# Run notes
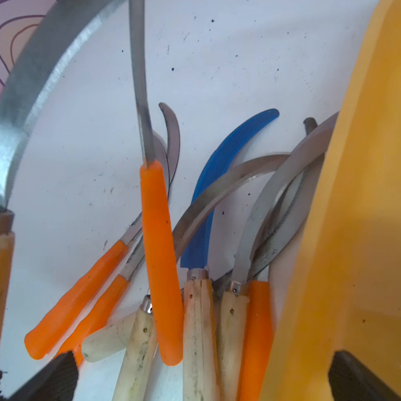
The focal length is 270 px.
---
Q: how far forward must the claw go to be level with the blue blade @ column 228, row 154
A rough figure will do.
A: 191 millimeters
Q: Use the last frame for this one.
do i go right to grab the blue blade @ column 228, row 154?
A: yes
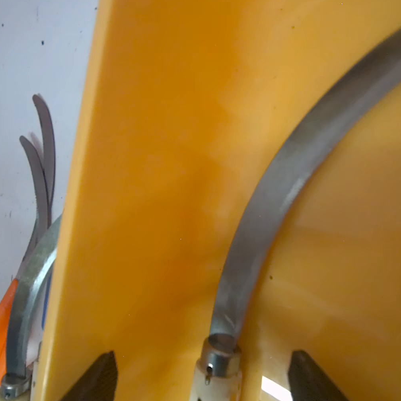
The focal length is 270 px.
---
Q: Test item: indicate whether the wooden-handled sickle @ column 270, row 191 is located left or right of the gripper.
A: right
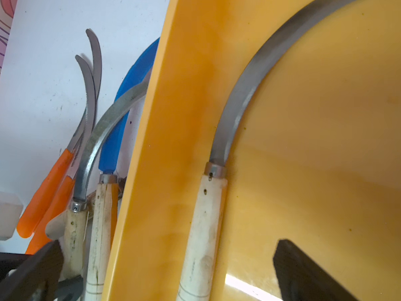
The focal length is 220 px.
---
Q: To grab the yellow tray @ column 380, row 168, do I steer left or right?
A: right
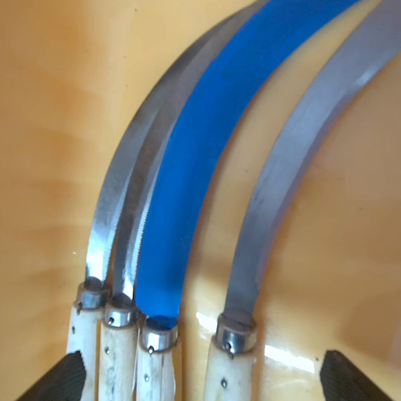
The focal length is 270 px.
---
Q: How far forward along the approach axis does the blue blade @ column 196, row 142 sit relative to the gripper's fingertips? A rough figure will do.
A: 53 millimeters
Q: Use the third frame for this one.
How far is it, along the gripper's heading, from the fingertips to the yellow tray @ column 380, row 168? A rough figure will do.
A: 43 millimeters
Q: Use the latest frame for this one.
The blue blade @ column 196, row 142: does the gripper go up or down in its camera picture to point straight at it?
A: up
